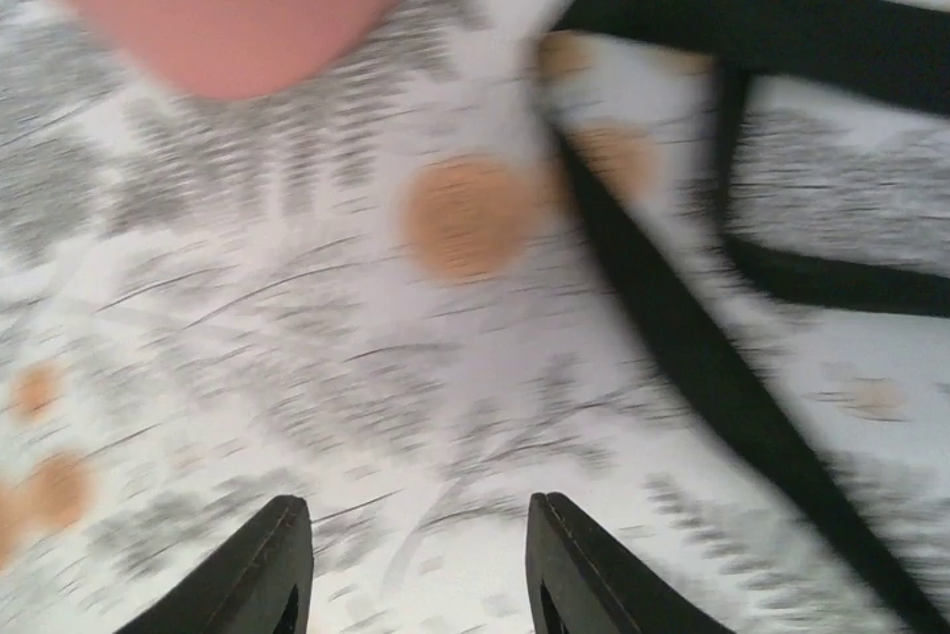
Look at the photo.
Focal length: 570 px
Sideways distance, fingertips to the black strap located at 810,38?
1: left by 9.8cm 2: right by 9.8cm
2
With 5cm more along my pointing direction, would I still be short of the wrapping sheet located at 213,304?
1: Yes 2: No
1
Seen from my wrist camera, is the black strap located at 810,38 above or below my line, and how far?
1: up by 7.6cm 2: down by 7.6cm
1
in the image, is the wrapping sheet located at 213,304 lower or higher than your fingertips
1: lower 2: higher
2
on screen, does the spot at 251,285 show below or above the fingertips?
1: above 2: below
1
